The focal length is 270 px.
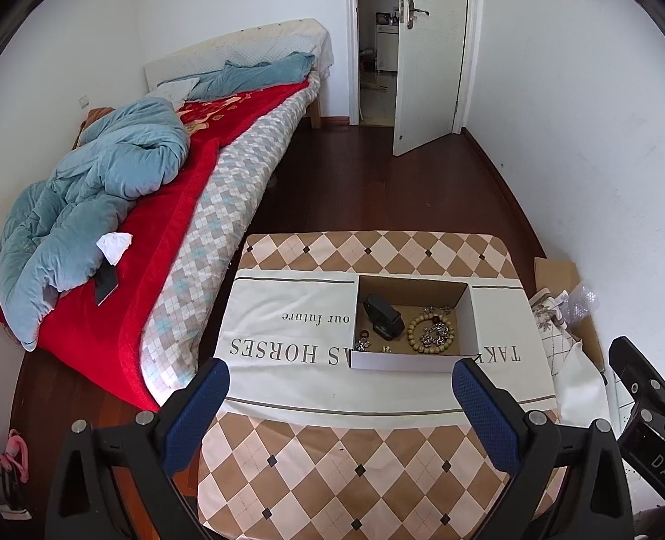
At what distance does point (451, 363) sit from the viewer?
33.5 cm

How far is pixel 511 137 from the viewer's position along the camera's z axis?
1.197 m

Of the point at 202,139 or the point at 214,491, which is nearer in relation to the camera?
the point at 214,491

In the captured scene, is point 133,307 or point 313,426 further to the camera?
point 133,307

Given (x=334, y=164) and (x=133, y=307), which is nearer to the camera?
(x=133, y=307)

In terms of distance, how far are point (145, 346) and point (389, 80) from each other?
430.4cm

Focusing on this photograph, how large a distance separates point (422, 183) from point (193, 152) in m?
1.202

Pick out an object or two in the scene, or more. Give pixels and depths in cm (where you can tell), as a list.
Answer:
- cloth-covered table (328,458): 30.3 cm
- shallow cardboard box (467,323): 37.0 cm
- bed (128,227): 57.3 cm
- wooden bead bracelet (414,331)
- black watch (384,319): 39.3 cm
- silver chain (437,333)

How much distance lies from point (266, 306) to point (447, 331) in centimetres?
30.9

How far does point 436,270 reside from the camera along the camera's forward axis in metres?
0.493

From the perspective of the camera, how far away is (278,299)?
1.547 ft

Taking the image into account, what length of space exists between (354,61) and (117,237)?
1.955 m

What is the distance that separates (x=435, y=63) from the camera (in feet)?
4.261

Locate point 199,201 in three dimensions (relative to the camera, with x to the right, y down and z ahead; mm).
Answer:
(-343, -179, 631)

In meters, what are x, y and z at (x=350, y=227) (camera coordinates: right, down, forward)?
(0.081, -0.198, 1.247)

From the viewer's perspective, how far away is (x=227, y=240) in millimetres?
600

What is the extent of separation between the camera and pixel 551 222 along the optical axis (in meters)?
0.926

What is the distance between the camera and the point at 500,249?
1.712ft
